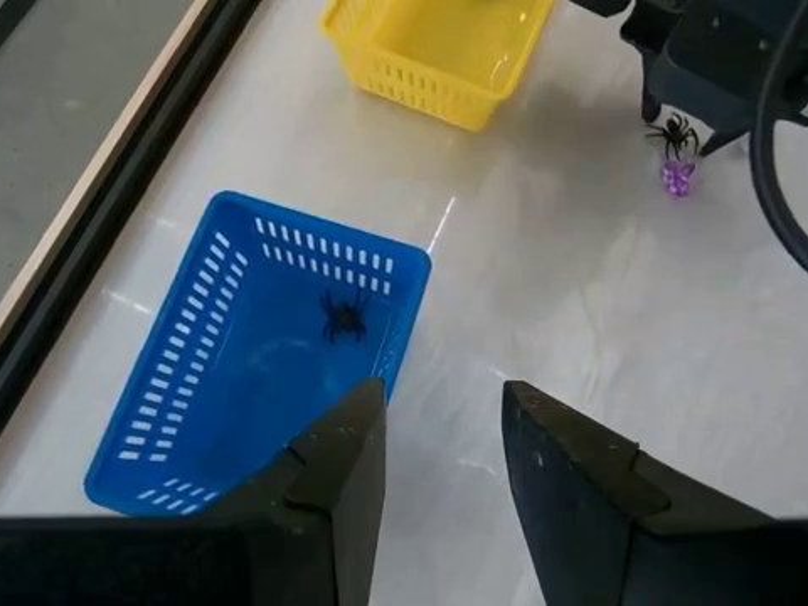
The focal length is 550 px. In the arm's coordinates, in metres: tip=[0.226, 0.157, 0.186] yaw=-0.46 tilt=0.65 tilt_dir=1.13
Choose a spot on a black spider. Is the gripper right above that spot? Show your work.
Black spider: pixel (345, 312)
Going straight down, the gripper lands at: (424, 452)
Gap right in the picture ≈ -0.043 m
Gap up in the picture ≈ 0.075 m
Picture right, in the arm's axes = (cos(yaw), sin(yaw)) = (cos(-0.46), sin(-0.46)) = (0.896, -0.444)
Picture up, in the arm's axes = (-sin(yaw), cos(yaw)) = (0.444, 0.896)
Move = gap right * picture right + gap up * picture up = -0.043 * (0.896, -0.444) + 0.075 * (0.444, 0.896) = (-0.005, 0.086) m
Goal = tip + move = (0.226, 0.157) + (-0.005, 0.086) = (0.221, 0.243) m
Length of the move = sqrt((-0.005)^2 + 0.086^2) = 0.086 m
Lined up (within 0.02 m)? 0.086 >= 0.02, so no
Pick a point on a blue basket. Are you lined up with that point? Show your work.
Blue basket: pixel (241, 372)
Going straight down, the gripper lands at: (424, 452)
Gap right in the picture ≈ -0.099 m
Gap up in the picture ≈ 0.042 m
Picture right, in the arm's axes = (cos(yaw), sin(yaw)) = (cos(-0.46), sin(-0.46)) = (0.896, -0.444)
Picture up, in the arm's axes = (-sin(yaw), cos(yaw)) = (0.444, 0.896)
Move = gap right * picture right + gap up * picture up = -0.099 * (0.896, -0.444) + 0.042 * (0.444, 0.896) = (-0.070, 0.082) m
Goal = tip + move = (0.226, 0.157) + (-0.070, 0.082) = (0.156, 0.239) m
Length of the move = sqrt((-0.070)^2 + 0.082^2) = 0.108 m
Lined up (within 0.02 m)? 0.108 >= 0.02, so no
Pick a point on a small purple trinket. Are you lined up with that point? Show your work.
Small purple trinket: pixel (679, 169)
Going straight down, the gripper lands at: (424, 452)
Gap right in the picture ≈ 0.161 m
Gap up in the picture ≈ 0.168 m
Picture right, in the arm's axes = (cos(yaw), sin(yaw)) = (cos(-0.46), sin(-0.46)) = (0.896, -0.444)
Picture up, in the arm's axes = (-sin(yaw), cos(yaw)) = (0.444, 0.896)
Move = gap right * picture right + gap up * picture up = 0.161 * (0.896, -0.444) + 0.168 * (0.444, 0.896) = (0.219, 0.079) m
Goal = tip + move = (0.226, 0.157) + (0.219, 0.079) = (0.445, 0.236) m
Length of the move = sqrt(0.219^2 + 0.079^2) = 0.233 m
Lined up (within 0.02 m)? 0.233 >= 0.02, so no
